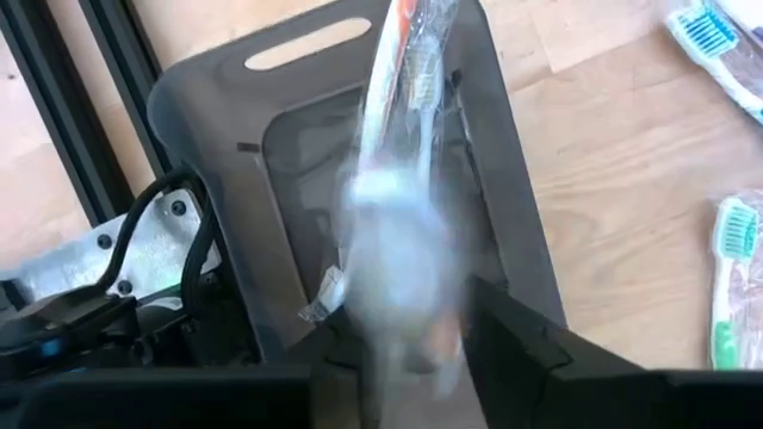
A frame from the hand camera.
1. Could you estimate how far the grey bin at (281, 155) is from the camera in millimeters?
231
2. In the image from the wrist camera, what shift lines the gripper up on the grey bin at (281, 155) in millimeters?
72 to the left and 12 up
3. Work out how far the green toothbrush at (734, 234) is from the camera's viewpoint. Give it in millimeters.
200
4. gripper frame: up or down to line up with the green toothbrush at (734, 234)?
down
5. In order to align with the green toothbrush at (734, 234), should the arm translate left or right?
right
